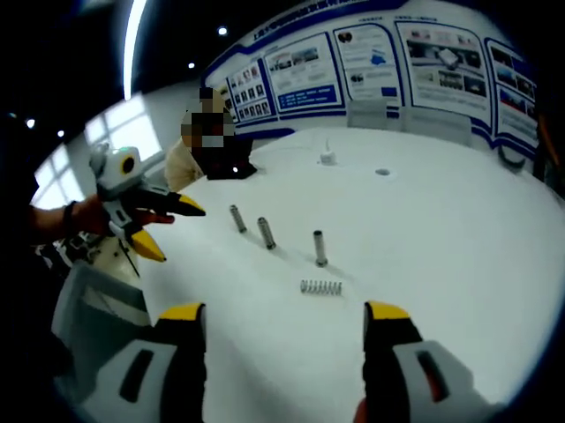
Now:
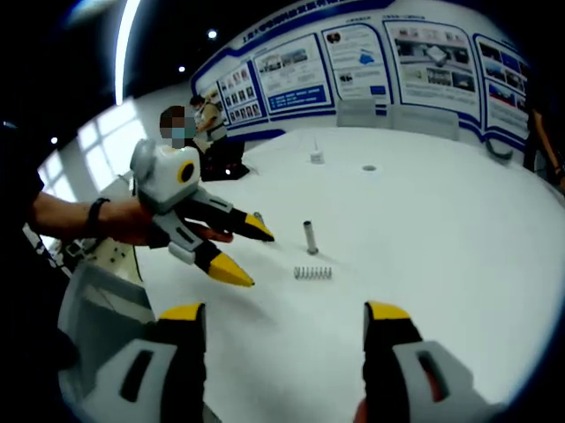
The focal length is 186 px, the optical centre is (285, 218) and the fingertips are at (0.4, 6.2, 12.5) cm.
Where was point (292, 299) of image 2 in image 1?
[297, 314]
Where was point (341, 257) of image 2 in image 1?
[351, 269]
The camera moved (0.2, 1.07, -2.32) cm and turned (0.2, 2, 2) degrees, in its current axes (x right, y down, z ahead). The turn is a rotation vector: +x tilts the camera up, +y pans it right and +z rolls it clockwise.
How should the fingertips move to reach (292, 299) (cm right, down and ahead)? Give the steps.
Same point in image 1: (297, 314)
Lens distortion: too large to triangulate
Estimated depth ≈ 22.2 cm
Right of the camera ≈ 0.9 cm
Down from the camera ≈ 10.4 cm
Offset = (right, down, depth) − fingertips = (0.9, 10.4, 22.2) − (0.4, 6.2, 12.5) = (0.5, 4.2, 9.7) cm
Between the fingers? no
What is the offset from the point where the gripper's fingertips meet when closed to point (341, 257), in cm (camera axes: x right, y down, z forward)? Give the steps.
Same point in image 1: (351, 269)
Lens distortion: too large to triangulate
Estimated depth ≈ 25.8 cm
Right of the camera ≈ 8.1 cm
Down from the camera ≈ 5.7 cm
Offset = (right, down, depth) − fingertips = (8.1, 5.7, 25.8) − (0.4, 6.2, 12.5) = (7.7, -0.5, 13.3) cm
Between the fingers? no
